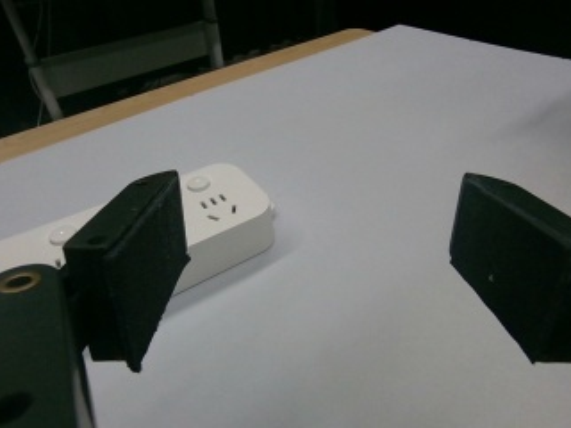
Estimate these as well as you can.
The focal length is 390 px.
The spot at pixel (231, 350) is how far from the camera? Tell me briefly. I'd estimate 20.1 cm.
Does the spot at pixel (507, 95) appear closer to the camera than the power strip near (216, 222) in this picture? Return a boolean. False
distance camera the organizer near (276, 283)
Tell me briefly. This photo doesn't show any organizer.
